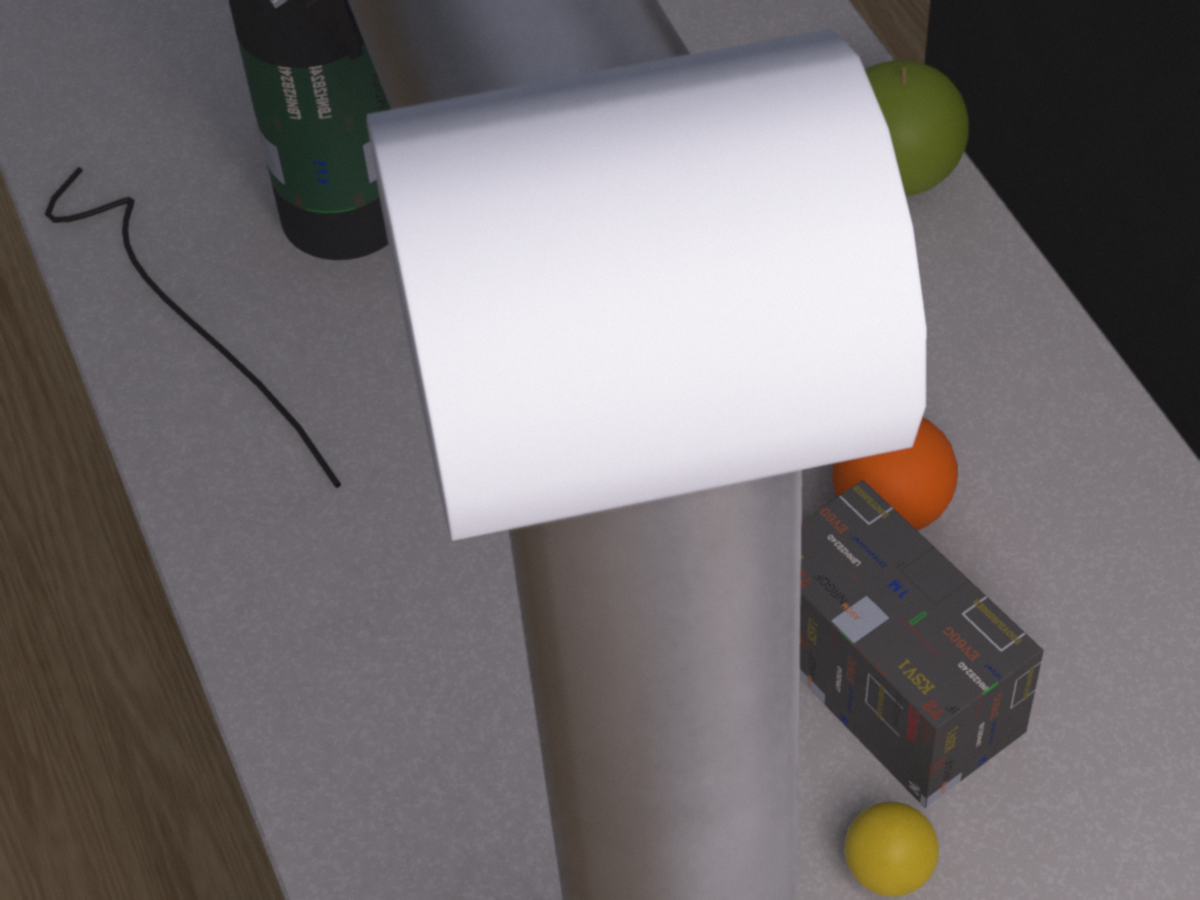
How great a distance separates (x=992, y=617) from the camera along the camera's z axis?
40.90 inches

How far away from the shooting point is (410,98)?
511 mm

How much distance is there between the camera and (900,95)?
1.250 m

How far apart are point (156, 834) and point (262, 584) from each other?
959 mm

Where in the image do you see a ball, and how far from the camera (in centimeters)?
(891, 849), 101.1 centimeters

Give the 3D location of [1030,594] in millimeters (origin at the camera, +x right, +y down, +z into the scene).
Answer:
(216, 73, 1135)

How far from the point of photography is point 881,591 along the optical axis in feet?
3.445

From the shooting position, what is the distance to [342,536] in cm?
117.6

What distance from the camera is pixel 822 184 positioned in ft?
1.413

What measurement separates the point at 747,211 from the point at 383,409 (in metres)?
0.809

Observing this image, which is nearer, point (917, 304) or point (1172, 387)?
point (917, 304)

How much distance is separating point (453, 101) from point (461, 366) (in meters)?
0.062

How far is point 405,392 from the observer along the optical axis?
1231 millimetres

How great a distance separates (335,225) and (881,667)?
1.411ft

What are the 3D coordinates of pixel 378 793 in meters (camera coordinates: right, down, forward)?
(-0.106, 0.165, 1.085)

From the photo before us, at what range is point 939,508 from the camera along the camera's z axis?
3.713ft

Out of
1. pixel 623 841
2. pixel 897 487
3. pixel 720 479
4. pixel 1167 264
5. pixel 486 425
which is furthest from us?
pixel 1167 264

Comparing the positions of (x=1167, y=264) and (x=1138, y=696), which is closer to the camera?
(x=1138, y=696)
